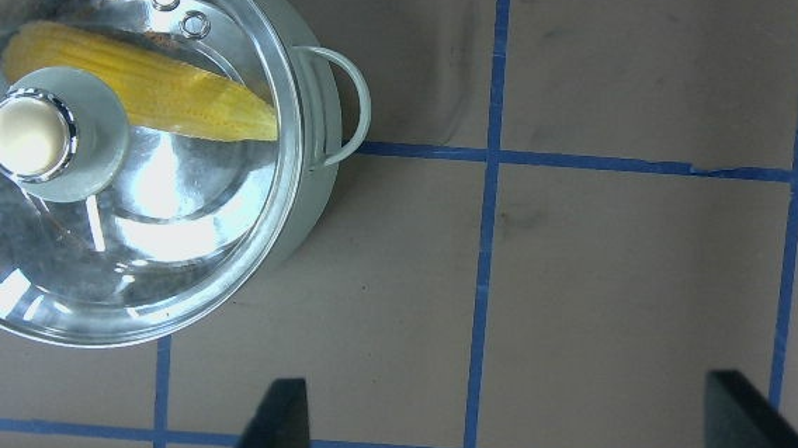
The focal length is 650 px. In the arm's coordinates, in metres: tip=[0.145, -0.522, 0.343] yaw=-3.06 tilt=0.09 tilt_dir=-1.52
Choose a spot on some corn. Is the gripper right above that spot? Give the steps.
Corn: at (166, 94)
Where the gripper would land: (469, 219)
Error right in the picture ~ -0.189 m
Error up in the picture ~ 0.092 m
Picture right, in the arm's axes = (cos(yaw), sin(yaw)) = (cos(-3.06), sin(-3.06)) = (-0.997, -0.082)
Picture up, in the arm's axes = (-sin(yaw), cos(yaw)) = (0.082, -0.997)
Move = error right * picture right + error up * picture up = -0.189 * (-0.997, -0.082) + 0.092 * (0.082, -0.997) = (0.196, -0.076) m
Target = tip + move = (0.145, -0.522) + (0.196, -0.076) = (0.341, -0.598) m
Distance to move = sqrt(0.196**2 + (-0.076)**2) = 0.210 m
Lined up (within 0.02 m)? 0.210 >= 0.02, so no
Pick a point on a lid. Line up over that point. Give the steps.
Lid: at (151, 148)
Where the gripper would land: (469, 219)
Error right in the picture ~ -0.211 m
Error up in the picture ~ 0.059 m
Picture right, in the arm's axes = (cos(yaw), sin(yaw)) = (cos(-3.06), sin(-3.06)) = (-0.997, -0.082)
Picture up, in the arm's axes = (-sin(yaw), cos(yaw)) = (0.082, -0.997)
Move = error right * picture right + error up * picture up = -0.211 * (-0.997, -0.082) + 0.059 * (0.082, -0.997) = (0.215, -0.042) m
Target = tip + move = (0.145, -0.522) + (0.215, -0.042) = (0.360, -0.564) m
Distance to move = sqrt(0.215**2 + (-0.042)**2) = 0.219 m
Lined up to begin with (within 0.02 m)? 0.219 >= 0.02, so no
